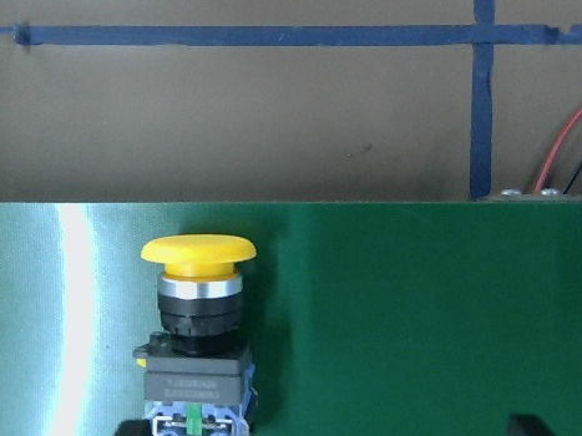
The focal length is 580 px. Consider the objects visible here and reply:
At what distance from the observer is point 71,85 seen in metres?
0.303

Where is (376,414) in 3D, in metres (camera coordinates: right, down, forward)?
(0.033, 0.074, 0.220)

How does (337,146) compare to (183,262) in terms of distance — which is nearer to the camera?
(183,262)

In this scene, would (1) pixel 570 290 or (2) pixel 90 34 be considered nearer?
(1) pixel 570 290

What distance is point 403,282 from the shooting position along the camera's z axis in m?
0.220

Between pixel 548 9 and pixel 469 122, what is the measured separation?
6.8cm

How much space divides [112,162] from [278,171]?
0.284ft

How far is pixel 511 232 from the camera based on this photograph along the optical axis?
0.217 meters

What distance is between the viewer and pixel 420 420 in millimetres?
218

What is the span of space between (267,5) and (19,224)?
162 mm

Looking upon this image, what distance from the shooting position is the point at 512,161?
0.940ft

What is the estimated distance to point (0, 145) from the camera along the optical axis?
0.998ft

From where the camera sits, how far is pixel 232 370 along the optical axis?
202mm

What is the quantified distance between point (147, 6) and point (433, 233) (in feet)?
0.627

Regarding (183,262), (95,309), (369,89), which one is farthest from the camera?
(369,89)

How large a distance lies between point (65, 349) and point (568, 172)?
0.243 metres

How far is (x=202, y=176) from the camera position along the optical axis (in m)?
0.296

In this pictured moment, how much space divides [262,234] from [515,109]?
0.150 metres

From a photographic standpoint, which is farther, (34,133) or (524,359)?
(34,133)

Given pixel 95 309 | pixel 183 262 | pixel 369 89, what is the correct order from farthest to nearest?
pixel 369 89, pixel 95 309, pixel 183 262

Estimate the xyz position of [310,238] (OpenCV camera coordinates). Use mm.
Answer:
(8, 8, 223)

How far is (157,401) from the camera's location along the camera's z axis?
0.679 feet

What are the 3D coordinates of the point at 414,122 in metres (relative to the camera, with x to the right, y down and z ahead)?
(0.061, -0.048, 0.290)
